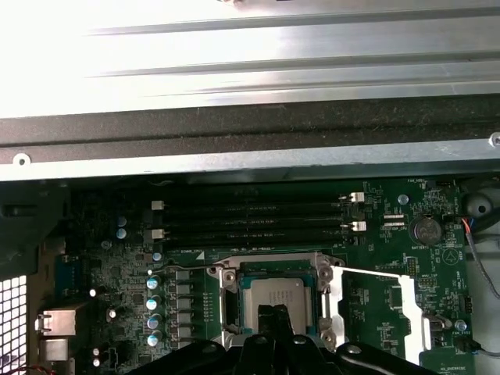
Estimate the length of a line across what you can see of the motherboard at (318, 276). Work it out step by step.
Real span: about 30.6 cm
Endpoints: (55, 276), (466, 276)
Span in the image = 466 - 55 = 411 px
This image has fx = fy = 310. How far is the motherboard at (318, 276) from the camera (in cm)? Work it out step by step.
Depth = focal length * real span / span in the image = 310 * 30.6 / 411 = 23.1 cm
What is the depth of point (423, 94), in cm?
26.1
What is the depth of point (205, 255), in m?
0.23
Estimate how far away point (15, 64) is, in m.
0.27
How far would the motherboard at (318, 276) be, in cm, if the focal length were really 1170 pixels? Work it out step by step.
Depth = focal length * real span / span in the image = 1170 * 30.6 / 411 = 87.1 cm
